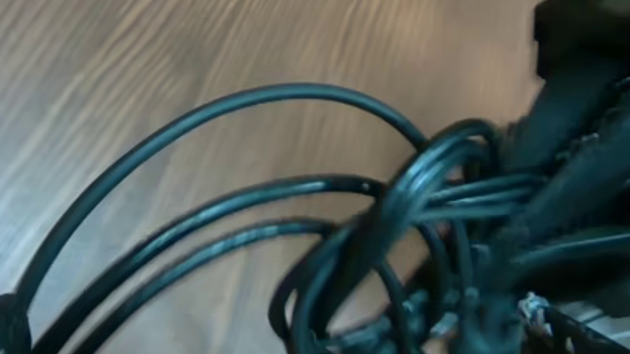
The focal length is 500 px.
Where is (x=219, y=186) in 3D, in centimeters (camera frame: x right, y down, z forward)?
(-7.2, 0.7, 37.2)

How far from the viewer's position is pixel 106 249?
1.063ft

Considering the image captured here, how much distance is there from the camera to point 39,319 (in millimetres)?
298

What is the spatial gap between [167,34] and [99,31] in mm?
51

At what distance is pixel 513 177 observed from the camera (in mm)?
159

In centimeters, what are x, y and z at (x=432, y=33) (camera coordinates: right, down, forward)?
(12.1, -14.9, 52.1)

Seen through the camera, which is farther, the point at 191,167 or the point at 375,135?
the point at 375,135

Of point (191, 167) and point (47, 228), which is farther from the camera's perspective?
point (191, 167)

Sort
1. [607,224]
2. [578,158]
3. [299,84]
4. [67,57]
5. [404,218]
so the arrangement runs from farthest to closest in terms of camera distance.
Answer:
[299,84]
[67,57]
[607,224]
[578,158]
[404,218]

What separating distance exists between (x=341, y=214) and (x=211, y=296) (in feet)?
0.414

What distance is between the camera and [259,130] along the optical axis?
399 millimetres

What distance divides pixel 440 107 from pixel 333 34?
0.419ft

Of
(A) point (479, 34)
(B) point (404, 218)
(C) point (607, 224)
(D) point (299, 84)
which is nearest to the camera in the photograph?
(B) point (404, 218)

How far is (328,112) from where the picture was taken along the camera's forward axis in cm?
43.5

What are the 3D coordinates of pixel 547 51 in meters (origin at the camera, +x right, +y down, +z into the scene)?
(0.085, -0.046, 0.187)

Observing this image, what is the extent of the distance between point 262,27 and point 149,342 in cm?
26.5

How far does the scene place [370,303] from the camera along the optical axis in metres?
0.409

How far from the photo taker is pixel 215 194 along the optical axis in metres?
0.369

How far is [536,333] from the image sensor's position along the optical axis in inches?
3.75

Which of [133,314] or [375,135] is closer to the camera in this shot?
[133,314]

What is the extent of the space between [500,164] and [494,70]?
0.423 m

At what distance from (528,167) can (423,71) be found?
1.169 feet

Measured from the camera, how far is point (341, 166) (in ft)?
1.397
